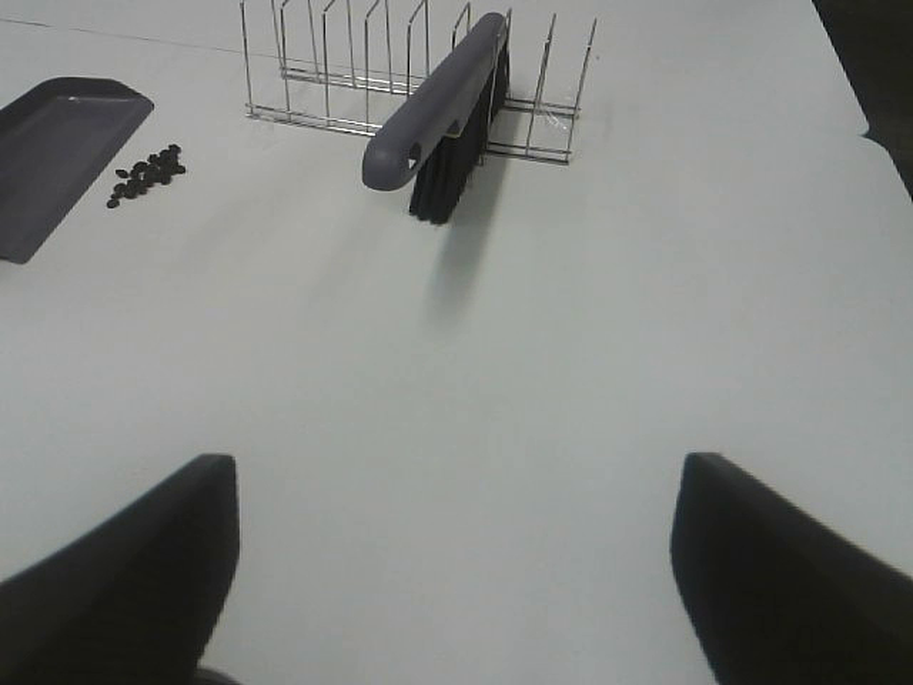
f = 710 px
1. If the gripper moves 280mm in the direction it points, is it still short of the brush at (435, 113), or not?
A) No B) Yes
B)
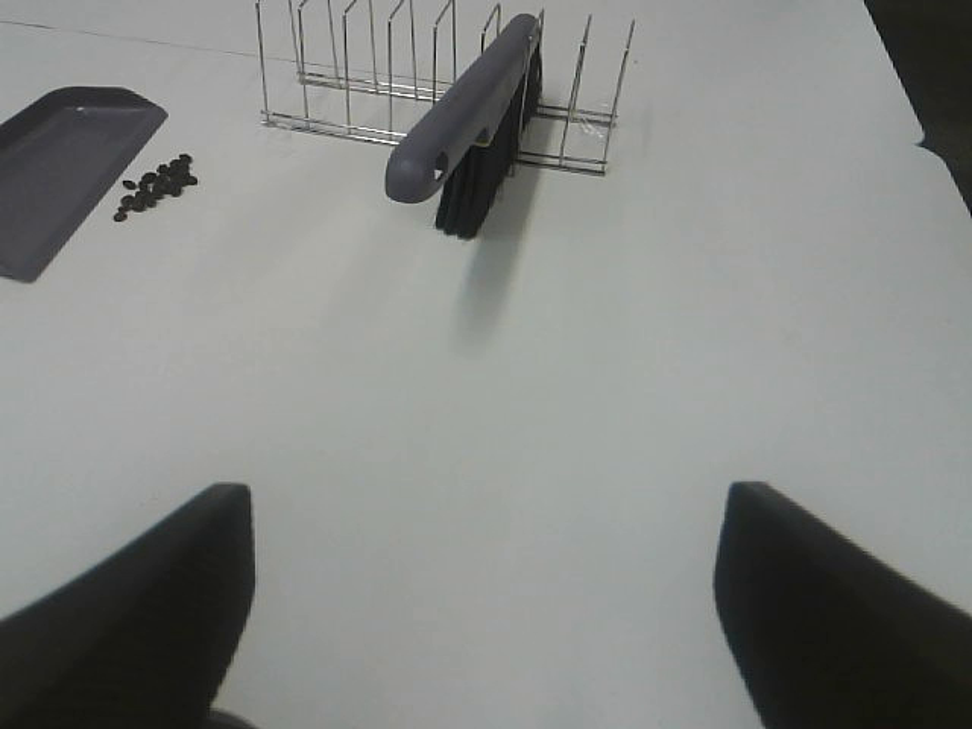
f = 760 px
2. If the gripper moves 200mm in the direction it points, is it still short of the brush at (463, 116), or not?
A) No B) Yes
B)
